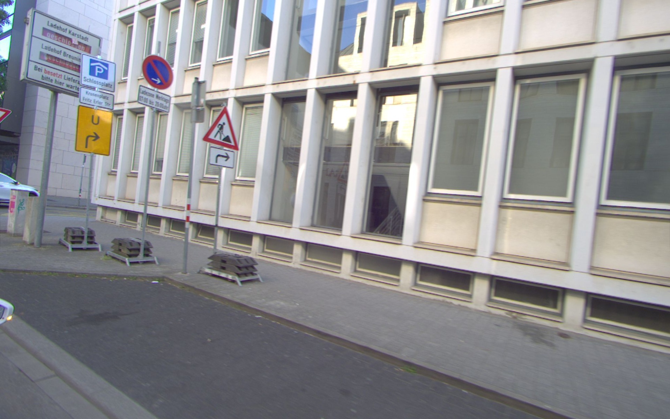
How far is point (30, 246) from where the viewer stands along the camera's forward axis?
700 cm

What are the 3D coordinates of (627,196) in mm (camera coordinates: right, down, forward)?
(4227, -315, 5006)

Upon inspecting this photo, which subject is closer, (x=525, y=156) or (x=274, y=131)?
(x=525, y=156)

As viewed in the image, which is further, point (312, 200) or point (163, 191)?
point (163, 191)

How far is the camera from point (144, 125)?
1101 cm

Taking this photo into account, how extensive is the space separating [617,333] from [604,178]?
7.03 ft

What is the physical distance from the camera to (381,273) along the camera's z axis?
6.86 meters

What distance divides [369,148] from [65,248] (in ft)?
22.0

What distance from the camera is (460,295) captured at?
6048 millimetres

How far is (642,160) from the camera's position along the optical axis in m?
4.95

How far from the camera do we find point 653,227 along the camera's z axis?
4.76 metres

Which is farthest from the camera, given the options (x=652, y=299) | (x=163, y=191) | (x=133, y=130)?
(x=133, y=130)

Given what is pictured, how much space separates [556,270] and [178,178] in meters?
9.71

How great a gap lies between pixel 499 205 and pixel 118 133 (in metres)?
12.9

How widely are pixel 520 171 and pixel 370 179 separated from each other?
2850mm

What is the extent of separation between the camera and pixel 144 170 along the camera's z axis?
11.1m

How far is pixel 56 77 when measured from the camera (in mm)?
6570

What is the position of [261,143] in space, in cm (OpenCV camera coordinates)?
(-181, -175, 829)

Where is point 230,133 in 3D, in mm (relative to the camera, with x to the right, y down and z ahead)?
(-1984, -1528, 6418)

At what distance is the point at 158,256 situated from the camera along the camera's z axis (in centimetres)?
758

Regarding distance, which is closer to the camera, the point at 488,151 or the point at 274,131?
the point at 488,151

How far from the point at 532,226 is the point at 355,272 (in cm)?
334

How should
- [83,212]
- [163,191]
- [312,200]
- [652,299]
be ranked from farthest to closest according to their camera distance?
[83,212] > [163,191] > [312,200] > [652,299]
